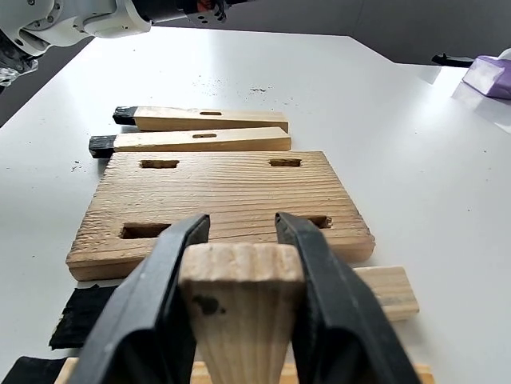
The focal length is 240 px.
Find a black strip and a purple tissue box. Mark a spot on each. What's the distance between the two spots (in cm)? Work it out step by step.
Black strip: pixel (123, 116), depth ≈ 29.4 cm
Purple tissue box: pixel (489, 75), depth ≈ 52.4 cm
Gap in the image plane ≈ 70.5 cm
Depth gap = 52.4 − 29.4 = 23.0 cm
Straight-line distance = √(gap in the image plane² + depth gap²) = √(70.5² + 23.0²) = 74.2 cm
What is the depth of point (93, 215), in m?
0.17
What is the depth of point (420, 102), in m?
0.41
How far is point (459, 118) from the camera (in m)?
0.38
